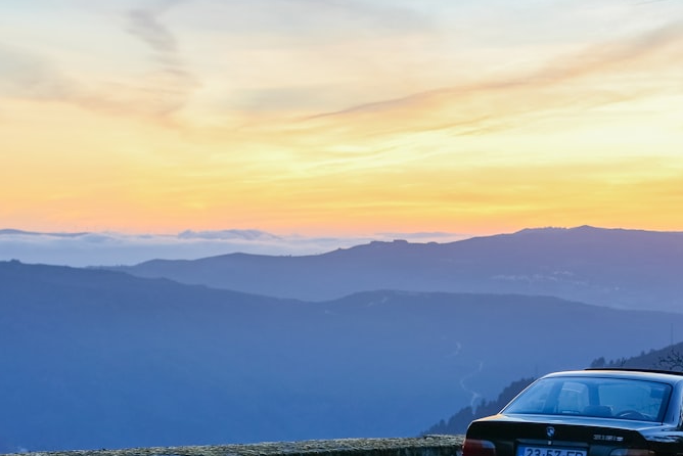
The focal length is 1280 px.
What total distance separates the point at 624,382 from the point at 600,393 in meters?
0.24

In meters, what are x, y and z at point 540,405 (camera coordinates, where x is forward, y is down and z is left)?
(10.08, 1.41, -1.58)

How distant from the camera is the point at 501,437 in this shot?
9701mm

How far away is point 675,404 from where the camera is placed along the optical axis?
389 inches

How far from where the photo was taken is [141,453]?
9.06 metres

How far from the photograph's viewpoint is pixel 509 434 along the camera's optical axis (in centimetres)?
967

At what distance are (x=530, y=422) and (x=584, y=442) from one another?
1.50 ft

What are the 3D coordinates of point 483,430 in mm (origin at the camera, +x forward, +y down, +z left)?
(9792, 1565, -1092)

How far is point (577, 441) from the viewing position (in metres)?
9.37

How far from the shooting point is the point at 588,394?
10065 mm

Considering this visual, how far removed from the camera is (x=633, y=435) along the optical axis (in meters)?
9.28

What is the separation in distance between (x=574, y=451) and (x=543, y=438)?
10.2 inches

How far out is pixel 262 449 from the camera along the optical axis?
9354 mm

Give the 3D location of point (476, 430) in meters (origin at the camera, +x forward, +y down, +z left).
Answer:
(9.84, 1.57, -1.05)

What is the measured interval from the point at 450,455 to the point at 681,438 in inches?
81.1

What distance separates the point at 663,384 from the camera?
10.1 m

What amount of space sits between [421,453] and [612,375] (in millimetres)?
1691

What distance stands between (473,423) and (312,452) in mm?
1289
